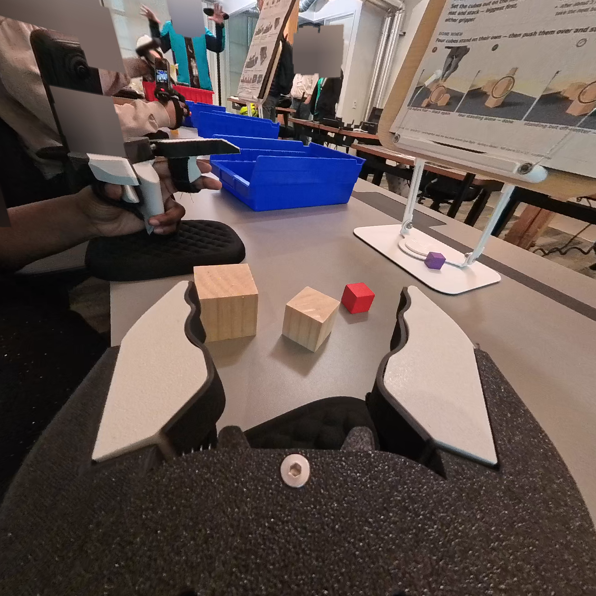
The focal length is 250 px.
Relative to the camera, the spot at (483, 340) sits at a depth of 11.2 in.
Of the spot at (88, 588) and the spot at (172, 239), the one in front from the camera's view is the spot at (88, 588).
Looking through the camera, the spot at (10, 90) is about 23.4 in away.
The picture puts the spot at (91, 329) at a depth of 9.3 in.
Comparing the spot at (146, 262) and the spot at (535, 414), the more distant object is the spot at (146, 262).
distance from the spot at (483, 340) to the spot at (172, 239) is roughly 15.8 in
